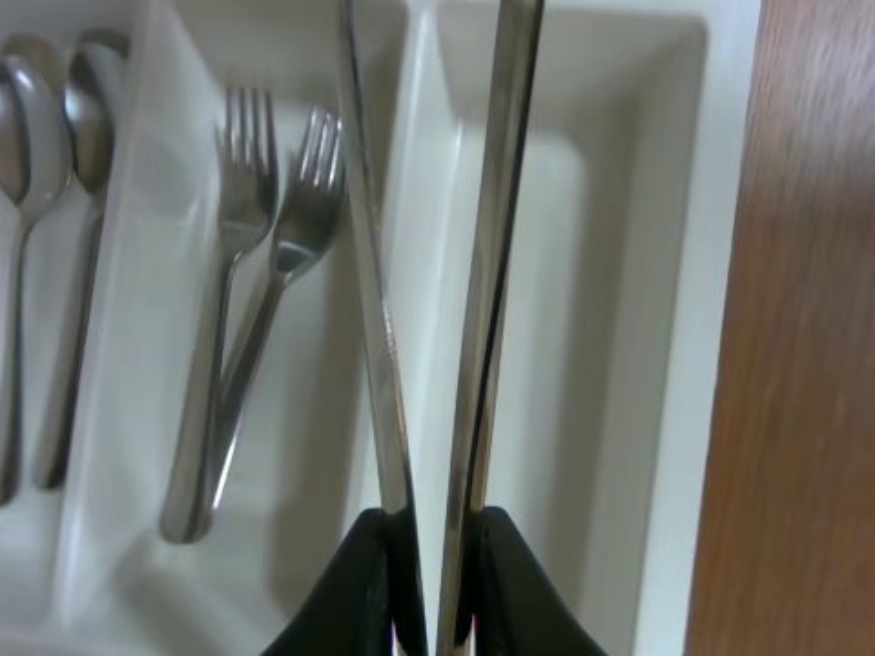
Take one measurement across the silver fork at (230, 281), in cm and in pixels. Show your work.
Actual size ~ 19.5 cm
Endpoints: (189, 543), (260, 92)
Size in pixels = sqrt((260 - 189)**2 + (543 - 92)**2) = 457 px
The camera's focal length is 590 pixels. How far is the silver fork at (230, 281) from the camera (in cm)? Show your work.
Distance from the camera = focal length * actual size / size in pixels = 590 * 19.5 / 457 = 25.2 cm
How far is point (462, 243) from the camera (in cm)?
24.8
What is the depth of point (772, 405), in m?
0.233
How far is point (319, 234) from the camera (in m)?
0.249
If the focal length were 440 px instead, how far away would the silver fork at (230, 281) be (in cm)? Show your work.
Distance from the camera = focal length * actual size / size in pixels = 440 * 19.5 / 457 = 18.8 cm
